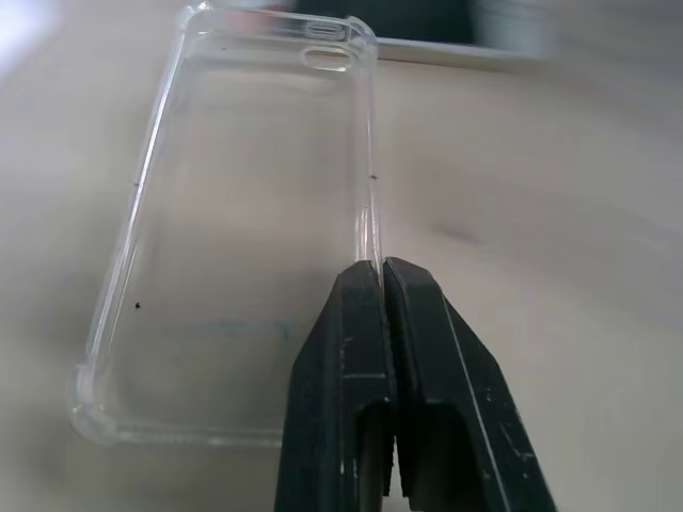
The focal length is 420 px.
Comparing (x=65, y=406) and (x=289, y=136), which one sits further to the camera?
(x=289, y=136)

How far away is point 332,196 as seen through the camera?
12.3 centimetres

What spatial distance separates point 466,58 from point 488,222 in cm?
6.9

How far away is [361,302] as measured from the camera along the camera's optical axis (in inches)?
2.94

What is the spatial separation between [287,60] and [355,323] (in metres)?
0.11

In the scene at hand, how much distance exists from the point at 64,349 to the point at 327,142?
9.1 cm

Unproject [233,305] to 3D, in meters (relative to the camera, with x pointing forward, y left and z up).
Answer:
(0.105, 0.027, -0.012)

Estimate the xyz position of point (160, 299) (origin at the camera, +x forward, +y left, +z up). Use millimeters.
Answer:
(105, 45, -11)

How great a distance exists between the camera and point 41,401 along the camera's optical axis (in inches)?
3.54

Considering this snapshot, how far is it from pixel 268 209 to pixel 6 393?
74 millimetres

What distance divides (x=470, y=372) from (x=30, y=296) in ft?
0.34

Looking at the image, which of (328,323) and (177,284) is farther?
(177,284)

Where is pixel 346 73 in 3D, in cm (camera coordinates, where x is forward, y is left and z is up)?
(14.3, -0.2, 6.3)

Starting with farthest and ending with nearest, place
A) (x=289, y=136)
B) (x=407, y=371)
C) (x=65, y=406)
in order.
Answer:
(x=289, y=136) > (x=65, y=406) > (x=407, y=371)

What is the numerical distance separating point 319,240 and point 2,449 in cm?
8.4

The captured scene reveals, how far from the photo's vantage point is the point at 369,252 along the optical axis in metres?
0.11

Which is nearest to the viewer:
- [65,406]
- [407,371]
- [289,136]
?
[407,371]

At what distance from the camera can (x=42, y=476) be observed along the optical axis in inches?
3.30

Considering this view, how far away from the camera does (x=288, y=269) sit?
0.363 ft

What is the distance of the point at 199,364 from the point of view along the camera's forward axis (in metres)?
0.10

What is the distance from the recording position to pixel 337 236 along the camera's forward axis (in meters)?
0.12

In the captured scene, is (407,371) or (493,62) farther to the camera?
(493,62)

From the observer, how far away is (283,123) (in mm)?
133
